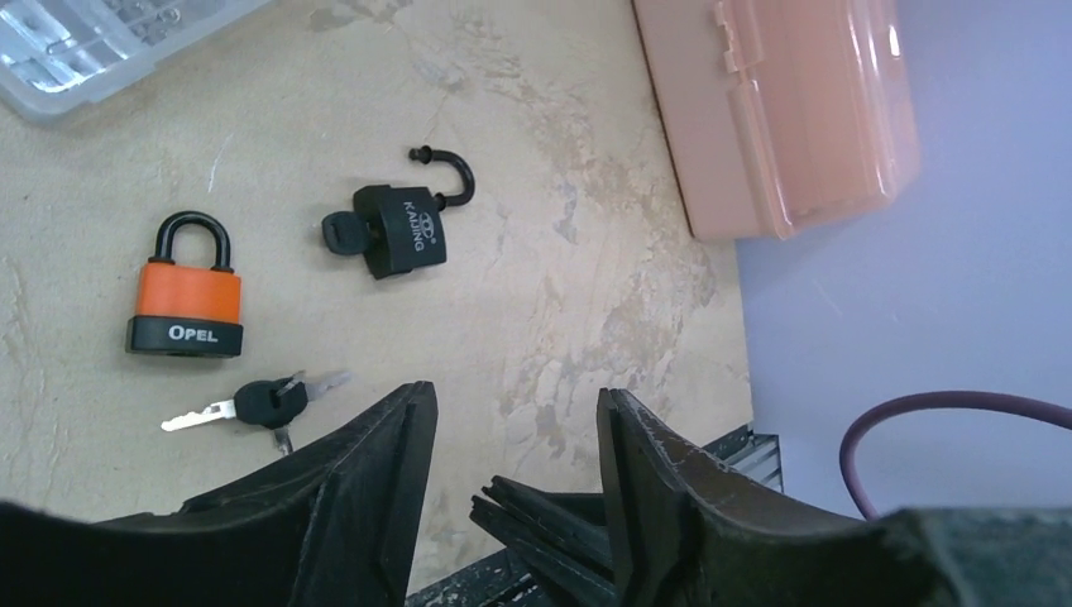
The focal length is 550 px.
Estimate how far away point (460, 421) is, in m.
0.39
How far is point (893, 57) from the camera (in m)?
0.56
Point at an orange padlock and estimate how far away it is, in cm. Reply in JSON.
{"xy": [185, 302], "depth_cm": 25.3}
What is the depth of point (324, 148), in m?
0.33
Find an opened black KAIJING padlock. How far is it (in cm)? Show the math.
Pixel: (397, 228)
Edge pixels: (381, 185), (441, 263)
Apparent size = sqrt((441 - 381)^2 + (263 - 185)^2) = 98 px
Actual size: about 6.1 cm
Depth = focal length * actual size / apparent size = 550 * 6.1 / 98 = 34.2 cm
